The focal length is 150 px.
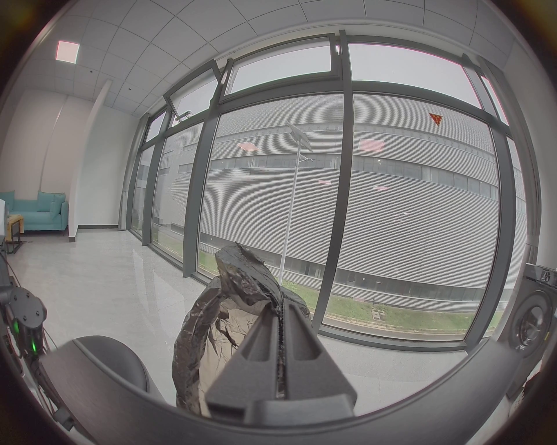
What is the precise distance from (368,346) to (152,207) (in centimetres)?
337.4

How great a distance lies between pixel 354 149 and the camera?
3.066 ft

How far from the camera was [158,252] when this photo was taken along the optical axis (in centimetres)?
196.2

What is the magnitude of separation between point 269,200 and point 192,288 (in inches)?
48.55

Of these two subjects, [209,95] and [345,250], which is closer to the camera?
[345,250]

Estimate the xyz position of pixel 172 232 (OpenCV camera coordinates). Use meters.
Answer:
(-1.470, 0.129, 1.821)

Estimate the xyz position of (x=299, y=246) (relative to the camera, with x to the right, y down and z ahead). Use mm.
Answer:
(161, 174, 1129)

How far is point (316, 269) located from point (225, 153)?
1.422 meters

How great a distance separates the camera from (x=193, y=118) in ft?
5.377

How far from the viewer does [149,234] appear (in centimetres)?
215.6

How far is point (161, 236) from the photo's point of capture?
197.6 centimetres

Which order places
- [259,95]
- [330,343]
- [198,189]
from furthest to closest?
[198,189] → [259,95] → [330,343]

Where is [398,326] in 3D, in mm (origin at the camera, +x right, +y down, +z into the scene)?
(907, 773, 801)

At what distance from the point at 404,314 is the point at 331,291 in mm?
604

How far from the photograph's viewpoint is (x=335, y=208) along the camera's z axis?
1.016 meters

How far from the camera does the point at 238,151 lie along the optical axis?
4.499 ft

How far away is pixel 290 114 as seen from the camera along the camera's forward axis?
114.0cm

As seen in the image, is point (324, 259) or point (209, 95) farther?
point (209, 95)

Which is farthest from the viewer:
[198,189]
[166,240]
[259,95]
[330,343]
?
[166,240]

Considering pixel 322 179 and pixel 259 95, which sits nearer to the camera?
pixel 322 179

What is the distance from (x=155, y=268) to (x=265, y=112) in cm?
220.7

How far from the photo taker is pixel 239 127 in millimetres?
1368

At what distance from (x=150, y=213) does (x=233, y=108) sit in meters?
2.168
